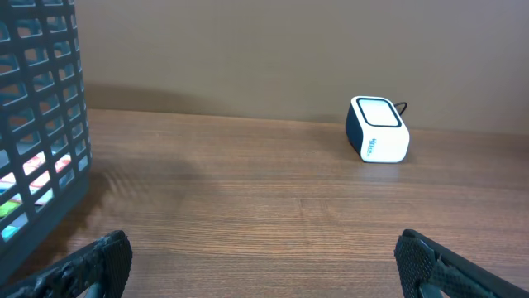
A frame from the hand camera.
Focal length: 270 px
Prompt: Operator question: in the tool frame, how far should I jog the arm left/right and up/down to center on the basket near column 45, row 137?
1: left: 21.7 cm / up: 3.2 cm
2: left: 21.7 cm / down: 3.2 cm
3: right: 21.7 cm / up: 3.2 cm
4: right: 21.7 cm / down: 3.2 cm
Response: 2

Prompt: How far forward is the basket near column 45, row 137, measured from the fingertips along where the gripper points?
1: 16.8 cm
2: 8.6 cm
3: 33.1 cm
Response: 1

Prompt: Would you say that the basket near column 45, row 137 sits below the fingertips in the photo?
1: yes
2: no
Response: 2

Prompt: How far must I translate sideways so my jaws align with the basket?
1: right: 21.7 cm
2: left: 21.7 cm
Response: 2

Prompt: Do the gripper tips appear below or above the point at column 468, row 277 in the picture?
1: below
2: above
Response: 2

